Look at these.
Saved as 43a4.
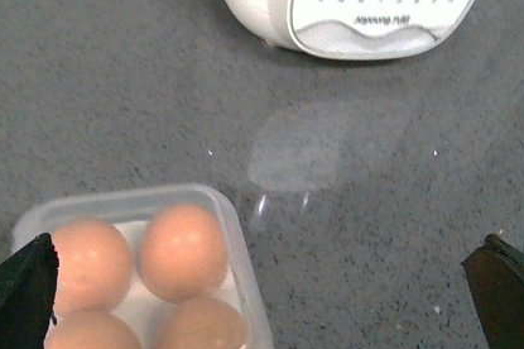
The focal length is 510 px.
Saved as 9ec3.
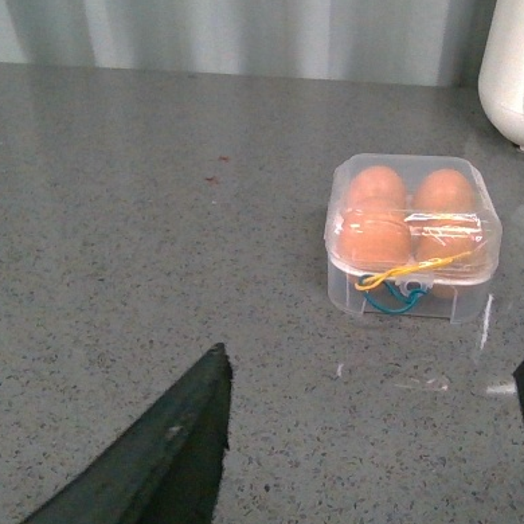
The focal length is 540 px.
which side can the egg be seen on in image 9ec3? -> Right
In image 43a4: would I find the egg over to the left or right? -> Left
